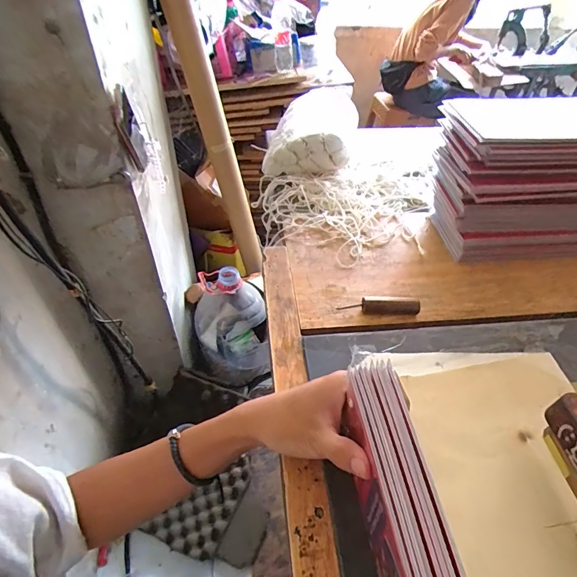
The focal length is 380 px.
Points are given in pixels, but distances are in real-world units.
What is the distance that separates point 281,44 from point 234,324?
1.056 meters

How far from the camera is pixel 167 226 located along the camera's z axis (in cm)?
103.4

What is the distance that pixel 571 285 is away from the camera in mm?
515

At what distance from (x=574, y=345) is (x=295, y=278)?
13.06 inches

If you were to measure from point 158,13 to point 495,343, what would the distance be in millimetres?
1242

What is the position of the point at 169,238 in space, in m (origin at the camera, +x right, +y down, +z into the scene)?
(-0.330, -0.139, 1.068)

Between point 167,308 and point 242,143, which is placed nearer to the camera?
point 167,308

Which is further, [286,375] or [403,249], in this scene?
[403,249]

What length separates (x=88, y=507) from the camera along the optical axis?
0.364 m

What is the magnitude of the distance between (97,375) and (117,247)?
41.1 centimetres

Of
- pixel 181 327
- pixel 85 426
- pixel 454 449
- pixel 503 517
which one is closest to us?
pixel 503 517

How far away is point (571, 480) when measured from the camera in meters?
0.312

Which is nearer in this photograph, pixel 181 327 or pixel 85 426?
pixel 85 426

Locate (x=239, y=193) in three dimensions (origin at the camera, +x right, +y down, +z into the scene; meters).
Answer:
(-0.173, -0.338, 1.373)

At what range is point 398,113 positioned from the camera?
2.098 m

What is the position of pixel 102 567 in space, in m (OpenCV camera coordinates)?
(-0.495, 0.743, 1.026)

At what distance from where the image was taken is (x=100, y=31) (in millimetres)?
654

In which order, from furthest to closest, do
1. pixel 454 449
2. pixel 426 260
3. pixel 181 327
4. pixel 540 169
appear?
pixel 181 327
pixel 426 260
pixel 540 169
pixel 454 449

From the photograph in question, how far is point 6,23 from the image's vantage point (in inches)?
22.51

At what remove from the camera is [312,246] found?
1.802 feet

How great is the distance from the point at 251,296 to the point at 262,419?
2.847ft

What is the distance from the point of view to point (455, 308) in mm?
479

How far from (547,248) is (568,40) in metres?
2.311
